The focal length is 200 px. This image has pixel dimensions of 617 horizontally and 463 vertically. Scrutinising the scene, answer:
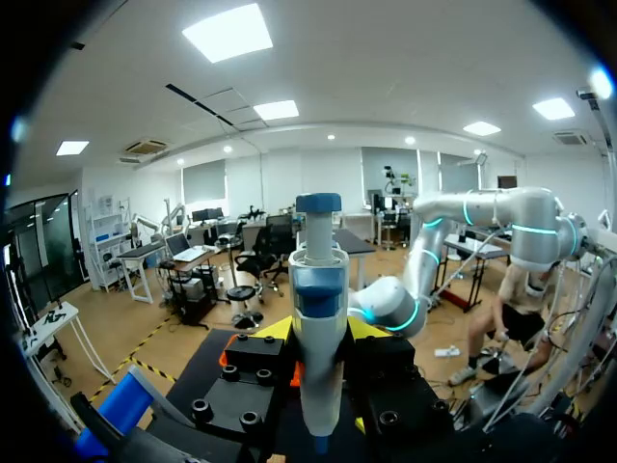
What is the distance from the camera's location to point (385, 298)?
16.11 inches

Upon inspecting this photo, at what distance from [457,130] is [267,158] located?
15.048 ft

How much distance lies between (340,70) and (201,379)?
101.92 inches

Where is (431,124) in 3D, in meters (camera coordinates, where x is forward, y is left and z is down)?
(2.968, -2.126, -2.176)

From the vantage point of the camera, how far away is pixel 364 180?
5112 millimetres

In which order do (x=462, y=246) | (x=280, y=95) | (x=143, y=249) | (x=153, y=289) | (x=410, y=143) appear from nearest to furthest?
(x=462, y=246), (x=280, y=95), (x=143, y=249), (x=153, y=289), (x=410, y=143)

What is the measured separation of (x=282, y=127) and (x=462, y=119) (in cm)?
322.4

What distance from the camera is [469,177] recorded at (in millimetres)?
4749

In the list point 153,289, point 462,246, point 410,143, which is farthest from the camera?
point 410,143

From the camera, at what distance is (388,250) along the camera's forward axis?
4.440m

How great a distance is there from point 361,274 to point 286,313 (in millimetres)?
938

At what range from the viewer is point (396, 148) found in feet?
16.044

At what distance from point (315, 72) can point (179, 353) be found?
3137mm

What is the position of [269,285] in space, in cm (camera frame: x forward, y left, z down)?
(273.0, 67.2, 62.6)

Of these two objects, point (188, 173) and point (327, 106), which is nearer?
point (327, 106)

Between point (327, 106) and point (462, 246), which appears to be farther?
point (327, 106)

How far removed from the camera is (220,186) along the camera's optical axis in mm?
5105

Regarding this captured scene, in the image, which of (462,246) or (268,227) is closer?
(462,246)

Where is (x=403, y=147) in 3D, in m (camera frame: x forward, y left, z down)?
(4.699, -2.261, -2.484)

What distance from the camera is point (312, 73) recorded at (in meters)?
1.660

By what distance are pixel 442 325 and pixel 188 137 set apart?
483.2 cm

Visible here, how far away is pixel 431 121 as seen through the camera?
2.773 metres

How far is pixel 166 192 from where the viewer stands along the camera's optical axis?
180.51 inches
